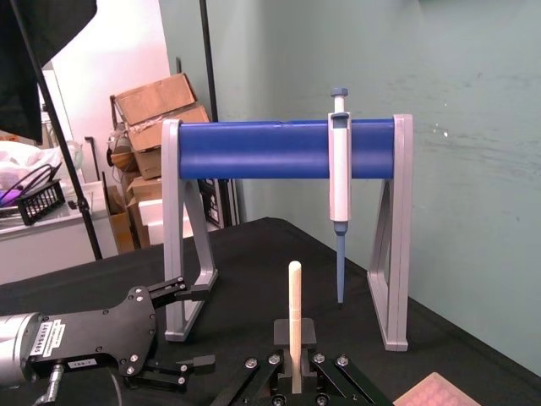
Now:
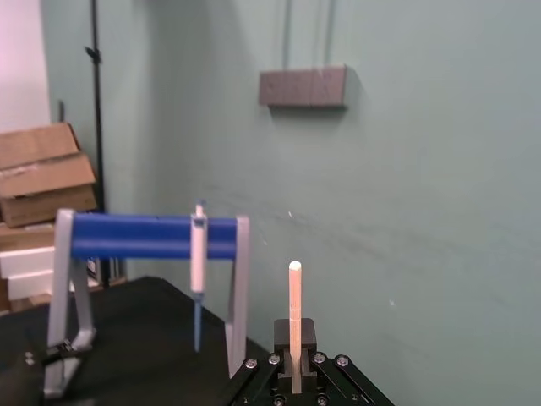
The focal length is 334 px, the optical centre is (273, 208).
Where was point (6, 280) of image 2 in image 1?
[146, 227]
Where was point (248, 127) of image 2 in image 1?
[383, 26]
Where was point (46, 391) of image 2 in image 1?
[168, 332]
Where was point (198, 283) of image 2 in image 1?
[341, 208]
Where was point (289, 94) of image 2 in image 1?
out of view
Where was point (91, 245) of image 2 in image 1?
[202, 162]
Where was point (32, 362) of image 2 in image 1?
[140, 298]
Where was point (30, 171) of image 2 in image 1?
[155, 124]
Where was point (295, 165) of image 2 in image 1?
[456, 63]
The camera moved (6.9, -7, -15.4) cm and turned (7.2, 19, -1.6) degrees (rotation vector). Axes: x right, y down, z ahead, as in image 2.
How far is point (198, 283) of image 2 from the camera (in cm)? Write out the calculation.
Match in image 1: (341, 208)
Lens distortion: small
Corrected for the turn = (341, 208) rotated by (-7.2, -19, 1.6) degrees = (228, 251)
Shift in y = 251 − 283 = -32 px
Pixels from centre = 251 − 208 = 43 px
Depth = (focal length × move down − pixels from centre × move ahead) / shift = (334 × (-7) − 43 × (-15.4)) / (-32) = (-2338 − (-662.2)) / (-32) = -1675.8 / (-32) = 52.4 cm
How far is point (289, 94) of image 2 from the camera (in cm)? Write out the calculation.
Match in image 1: out of view, so can't triangulate
Depth by eye ≈ 83.5 cm
